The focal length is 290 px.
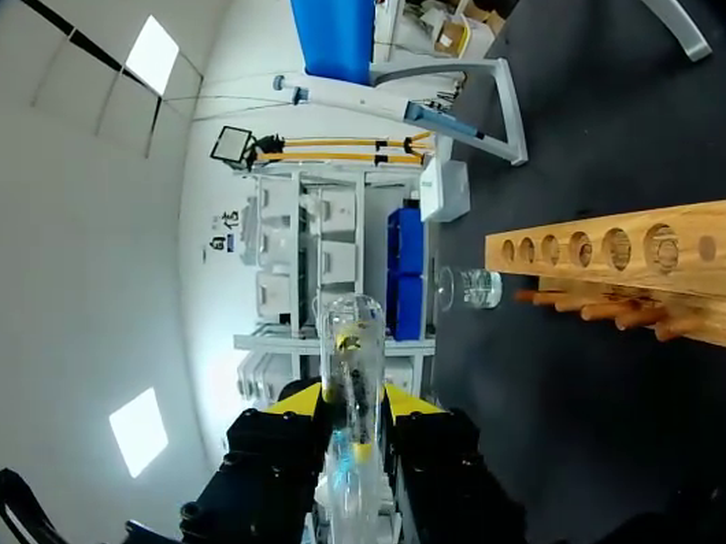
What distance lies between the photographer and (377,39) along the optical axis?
163.5 cm

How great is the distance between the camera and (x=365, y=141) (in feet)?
6.222

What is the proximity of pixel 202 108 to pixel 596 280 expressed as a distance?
3.233 meters

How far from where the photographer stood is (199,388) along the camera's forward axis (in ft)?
7.888

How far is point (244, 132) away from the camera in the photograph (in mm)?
1595

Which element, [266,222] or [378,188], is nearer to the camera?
[266,222]

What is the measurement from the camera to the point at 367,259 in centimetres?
235.5

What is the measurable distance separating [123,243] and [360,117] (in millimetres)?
2188

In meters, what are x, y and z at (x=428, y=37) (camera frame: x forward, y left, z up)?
(2.193, -0.685, 2.415)

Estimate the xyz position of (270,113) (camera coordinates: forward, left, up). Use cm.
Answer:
(227.7, 83.7, 147.0)

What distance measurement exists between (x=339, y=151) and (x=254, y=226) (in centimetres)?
94.9

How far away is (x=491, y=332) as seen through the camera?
1.353 feet

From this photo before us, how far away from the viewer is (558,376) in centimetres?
23.9

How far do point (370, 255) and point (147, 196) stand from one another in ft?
6.370

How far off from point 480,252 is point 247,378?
6.191 feet

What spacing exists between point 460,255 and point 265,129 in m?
2.392

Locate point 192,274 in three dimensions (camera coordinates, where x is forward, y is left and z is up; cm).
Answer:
(234.4, 157.4, -1.4)

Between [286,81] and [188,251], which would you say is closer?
[286,81]

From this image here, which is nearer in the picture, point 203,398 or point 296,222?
point 296,222

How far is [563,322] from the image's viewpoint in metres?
0.243

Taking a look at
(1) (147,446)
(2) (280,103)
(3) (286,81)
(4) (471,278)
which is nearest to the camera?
(3) (286,81)

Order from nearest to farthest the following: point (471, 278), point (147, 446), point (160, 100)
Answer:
point (471, 278), point (147, 446), point (160, 100)

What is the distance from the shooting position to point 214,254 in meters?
2.337
